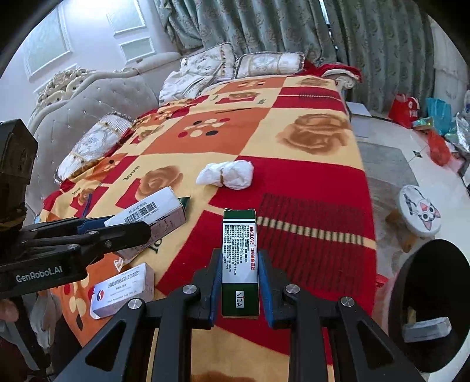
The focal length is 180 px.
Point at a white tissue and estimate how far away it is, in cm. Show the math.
Position in the image: (235, 175)
Endpoints: (202, 169), (252, 176)
Size in the image = sqrt((252 - 202)**2 + (176 - 169)**2) = 50 px
True size ~ 7.5 cm
Depth = focal length * true size / size in the image = 180 * 7.5 / 50 = 27.0 cm
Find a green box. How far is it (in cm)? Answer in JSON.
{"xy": [240, 295], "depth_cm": 10.1}
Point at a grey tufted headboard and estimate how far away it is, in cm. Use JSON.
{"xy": [129, 92], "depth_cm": 109.9}
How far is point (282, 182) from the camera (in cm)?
26.0
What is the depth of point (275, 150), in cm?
31.7
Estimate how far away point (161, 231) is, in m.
0.146
